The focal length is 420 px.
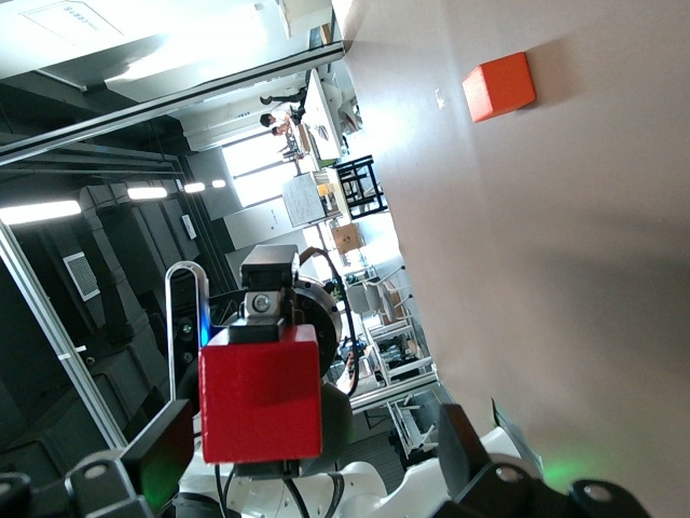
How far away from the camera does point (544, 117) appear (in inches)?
16.21

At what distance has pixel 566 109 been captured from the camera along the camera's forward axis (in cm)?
37.7

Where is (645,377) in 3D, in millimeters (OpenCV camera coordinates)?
(281, 110, 390)

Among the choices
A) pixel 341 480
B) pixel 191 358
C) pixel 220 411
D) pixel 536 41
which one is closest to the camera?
pixel 220 411

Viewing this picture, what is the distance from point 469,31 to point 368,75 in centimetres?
59.0

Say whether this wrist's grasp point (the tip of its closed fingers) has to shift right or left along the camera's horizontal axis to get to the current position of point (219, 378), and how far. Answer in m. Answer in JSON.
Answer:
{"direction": "left", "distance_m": 0.046}

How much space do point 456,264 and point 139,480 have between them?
0.789 metres

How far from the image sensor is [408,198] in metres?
1.057

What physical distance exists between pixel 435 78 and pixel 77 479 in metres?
0.675

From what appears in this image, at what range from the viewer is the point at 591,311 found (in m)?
0.441

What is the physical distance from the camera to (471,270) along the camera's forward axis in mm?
771

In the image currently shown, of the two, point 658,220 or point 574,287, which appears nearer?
point 658,220

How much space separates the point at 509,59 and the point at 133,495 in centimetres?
44.8

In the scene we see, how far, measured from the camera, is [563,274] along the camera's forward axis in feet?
1.543

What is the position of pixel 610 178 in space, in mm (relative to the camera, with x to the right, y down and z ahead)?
(224, -70, 352)

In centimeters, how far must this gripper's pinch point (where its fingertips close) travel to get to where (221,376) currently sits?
5.0

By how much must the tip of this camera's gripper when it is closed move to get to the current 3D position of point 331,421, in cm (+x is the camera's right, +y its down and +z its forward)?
(-0.1, 5.8, 14.1)

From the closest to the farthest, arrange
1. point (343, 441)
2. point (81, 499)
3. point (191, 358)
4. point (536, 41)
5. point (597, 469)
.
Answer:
1. point (81, 499)
2. point (343, 441)
3. point (191, 358)
4. point (536, 41)
5. point (597, 469)

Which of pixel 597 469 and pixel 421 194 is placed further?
pixel 421 194

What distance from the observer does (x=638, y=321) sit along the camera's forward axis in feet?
1.226

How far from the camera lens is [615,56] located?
30.8 cm

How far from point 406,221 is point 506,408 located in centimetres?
53.9

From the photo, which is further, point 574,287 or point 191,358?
point 574,287

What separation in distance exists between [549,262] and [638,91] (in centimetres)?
23.3

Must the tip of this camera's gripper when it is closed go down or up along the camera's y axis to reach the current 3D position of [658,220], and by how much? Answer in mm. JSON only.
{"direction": "up", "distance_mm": 90}

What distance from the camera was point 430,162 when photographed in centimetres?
79.6

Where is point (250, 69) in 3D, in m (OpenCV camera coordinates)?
(-0.283, -0.556, 1.208)
